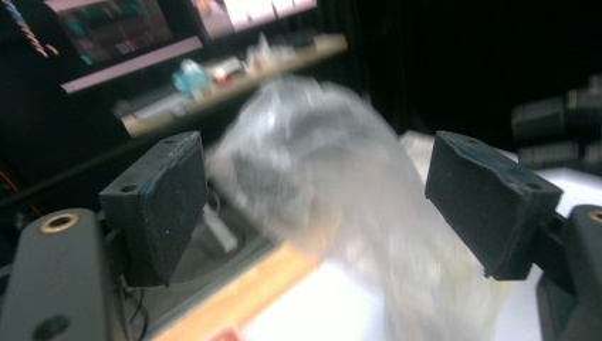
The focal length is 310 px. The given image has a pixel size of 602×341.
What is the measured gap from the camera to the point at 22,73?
135.3 cm

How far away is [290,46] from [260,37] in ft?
0.84

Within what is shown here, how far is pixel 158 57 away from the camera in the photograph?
136.6 centimetres

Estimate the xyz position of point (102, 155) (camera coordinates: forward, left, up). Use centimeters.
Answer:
(90.8, 58.9, 4.7)

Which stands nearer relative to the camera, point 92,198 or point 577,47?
point 577,47

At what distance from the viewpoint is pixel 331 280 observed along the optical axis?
0.45 m

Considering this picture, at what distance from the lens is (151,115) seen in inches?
43.85

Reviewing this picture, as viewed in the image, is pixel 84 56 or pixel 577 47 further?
pixel 84 56

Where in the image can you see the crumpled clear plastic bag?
(334, 176)

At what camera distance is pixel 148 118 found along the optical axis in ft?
3.60

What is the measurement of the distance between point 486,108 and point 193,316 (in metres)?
1.27

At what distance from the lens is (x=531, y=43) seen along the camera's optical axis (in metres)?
1.00

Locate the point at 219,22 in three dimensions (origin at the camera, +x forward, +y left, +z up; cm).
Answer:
(145.5, 39.0, 70.8)

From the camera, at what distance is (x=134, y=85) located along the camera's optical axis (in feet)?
5.14

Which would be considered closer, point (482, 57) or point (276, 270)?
point (276, 270)

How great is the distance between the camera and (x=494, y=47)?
109.9 cm

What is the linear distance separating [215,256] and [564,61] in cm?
159.1

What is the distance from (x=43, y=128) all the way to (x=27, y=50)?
36.1 centimetres
